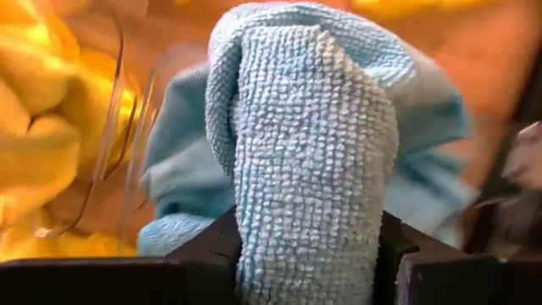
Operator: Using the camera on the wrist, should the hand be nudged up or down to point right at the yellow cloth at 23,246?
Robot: Down.
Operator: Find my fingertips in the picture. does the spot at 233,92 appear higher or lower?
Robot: Higher.
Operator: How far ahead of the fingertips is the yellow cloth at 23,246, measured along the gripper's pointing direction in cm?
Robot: About 14.2 cm.
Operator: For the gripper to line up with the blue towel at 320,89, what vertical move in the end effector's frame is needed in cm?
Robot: 4.7 cm up.
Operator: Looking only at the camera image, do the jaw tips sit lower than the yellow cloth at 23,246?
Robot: No.
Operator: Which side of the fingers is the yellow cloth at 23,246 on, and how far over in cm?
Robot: 28.3 cm to the left.
